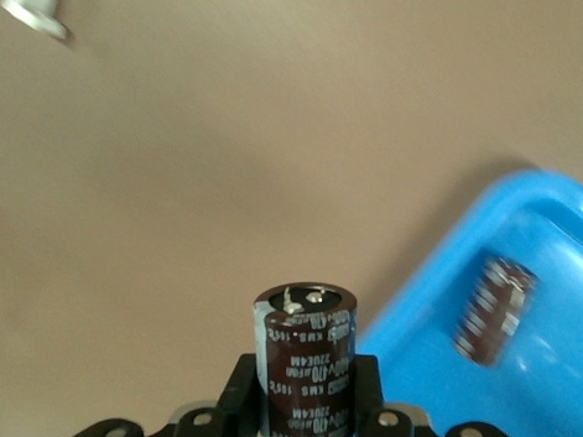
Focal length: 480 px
The camera sees pixel (150, 420) at a depth of 37cm.
Seen from the camera, pixel (57, 142) lies at a depth of 36cm.
In the real scene, pixel (82, 172) and pixel (56, 311) are separated by 11cm, point to point.
The z-distance from the camera to pixel (139, 40) is 34cm.
The actual distance between pixel (208, 243) and pixel (102, 53) is close to 15cm.
